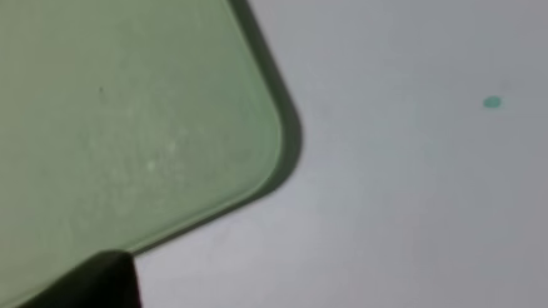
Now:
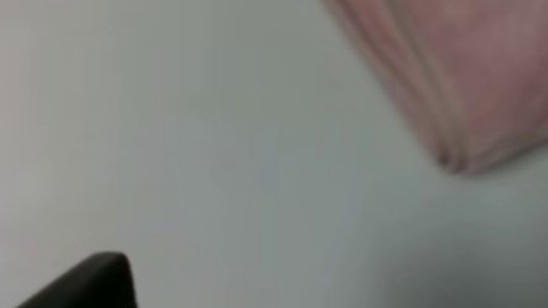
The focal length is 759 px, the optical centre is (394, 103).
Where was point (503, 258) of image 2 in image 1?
out of view
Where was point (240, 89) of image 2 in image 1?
out of view
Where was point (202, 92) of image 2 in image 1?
out of view
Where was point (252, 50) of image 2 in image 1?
out of view
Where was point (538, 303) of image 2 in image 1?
out of view
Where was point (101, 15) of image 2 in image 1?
out of view
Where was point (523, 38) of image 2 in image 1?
out of view
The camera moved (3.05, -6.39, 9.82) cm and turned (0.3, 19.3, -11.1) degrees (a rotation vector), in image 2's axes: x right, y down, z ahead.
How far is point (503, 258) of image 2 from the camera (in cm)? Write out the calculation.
Same point in image 1: out of view, so can't triangulate
Depth by eye ≈ 29.8 cm
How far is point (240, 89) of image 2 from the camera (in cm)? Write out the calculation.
Same point in image 1: out of view, so can't triangulate
Depth by eye ≈ 28.9 cm
